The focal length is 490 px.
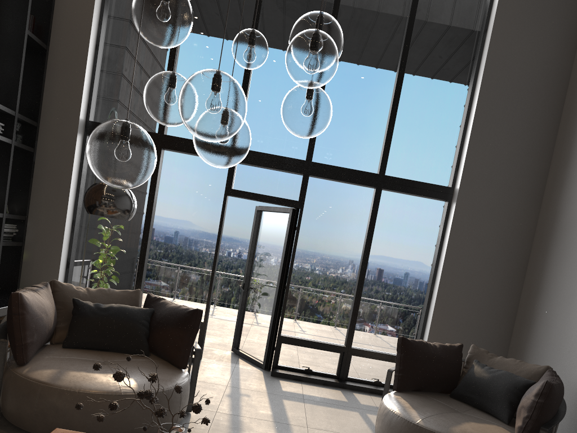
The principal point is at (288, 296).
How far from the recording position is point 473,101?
5.59m

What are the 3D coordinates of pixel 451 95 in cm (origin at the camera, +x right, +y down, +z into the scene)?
(188, -232, 570)

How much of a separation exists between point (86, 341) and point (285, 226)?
2.82 meters

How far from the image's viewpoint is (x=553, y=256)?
514cm

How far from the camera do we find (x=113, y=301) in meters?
4.31

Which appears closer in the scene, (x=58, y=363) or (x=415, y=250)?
(x=58, y=363)

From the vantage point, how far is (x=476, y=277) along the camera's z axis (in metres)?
5.64

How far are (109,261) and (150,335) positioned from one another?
2082 millimetres

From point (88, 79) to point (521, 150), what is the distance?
4882 mm

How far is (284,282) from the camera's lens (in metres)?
5.88

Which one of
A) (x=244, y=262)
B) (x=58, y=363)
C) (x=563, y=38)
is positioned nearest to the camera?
(x=58, y=363)

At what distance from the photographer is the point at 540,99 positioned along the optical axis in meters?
5.45

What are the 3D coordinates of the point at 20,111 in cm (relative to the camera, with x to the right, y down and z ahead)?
(-292, -201, 537)

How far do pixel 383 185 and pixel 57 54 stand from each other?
12.7ft

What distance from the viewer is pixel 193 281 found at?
5.89m

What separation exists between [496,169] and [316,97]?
405 centimetres

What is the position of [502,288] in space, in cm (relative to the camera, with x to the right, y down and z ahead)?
(245, -9, 566)

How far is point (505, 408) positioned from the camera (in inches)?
159

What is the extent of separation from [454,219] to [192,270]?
308cm

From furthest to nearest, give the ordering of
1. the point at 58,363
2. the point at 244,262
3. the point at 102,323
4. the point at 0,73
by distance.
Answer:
1. the point at 244,262
2. the point at 0,73
3. the point at 102,323
4. the point at 58,363

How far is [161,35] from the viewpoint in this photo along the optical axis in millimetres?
1918

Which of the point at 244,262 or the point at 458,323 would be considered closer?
the point at 458,323

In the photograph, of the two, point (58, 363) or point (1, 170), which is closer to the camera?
point (58, 363)
